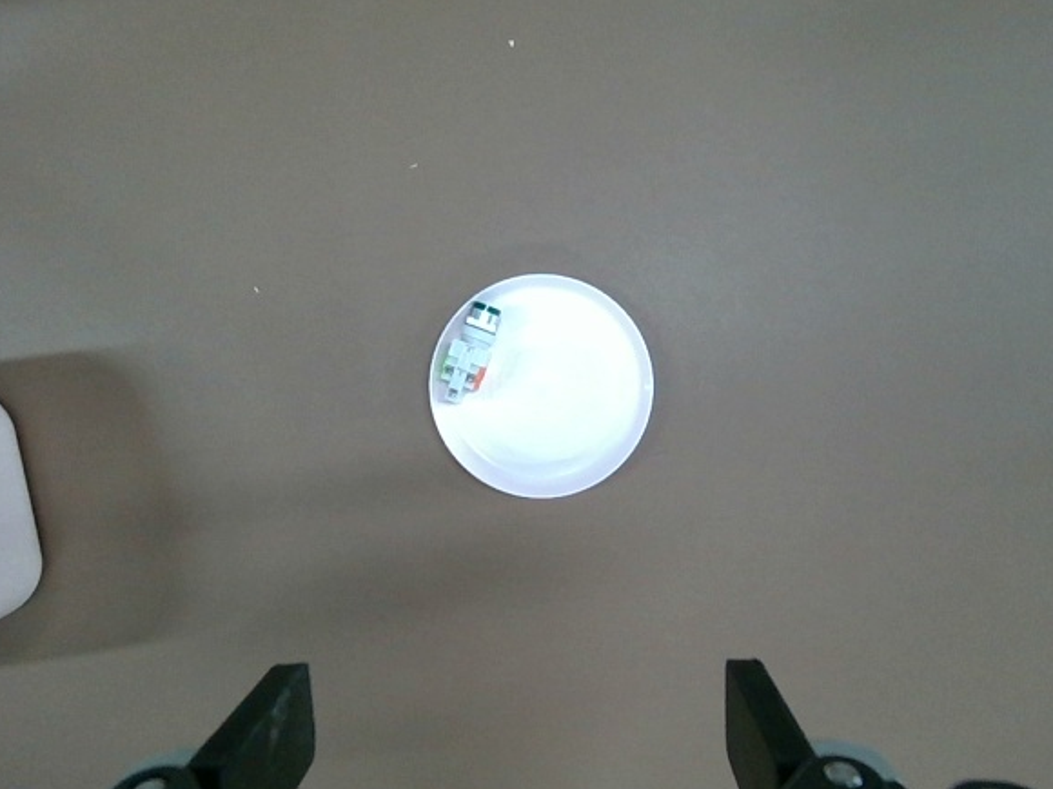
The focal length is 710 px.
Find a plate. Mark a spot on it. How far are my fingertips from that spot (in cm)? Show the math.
Where the fingertips would meet: pixel (519, 675), depth ≈ 16.4 cm
Plate: pixel (554, 418), depth ≈ 59.6 cm
Ahead = object depth - fingertip depth = 59.6 - 16.4 = 43.2 cm
Right of the fingertips ≈ 0.2 cm
Down from the fingertips ≈ -6.1 cm
Distance = sqrt(ahead^2 + right^2 + down^2) = sqrt(43.2^2 + 0.2^2 + (-6.1)^2) = 43.6 cm
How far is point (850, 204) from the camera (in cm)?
58.9
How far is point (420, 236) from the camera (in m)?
0.585
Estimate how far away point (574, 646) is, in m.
0.613
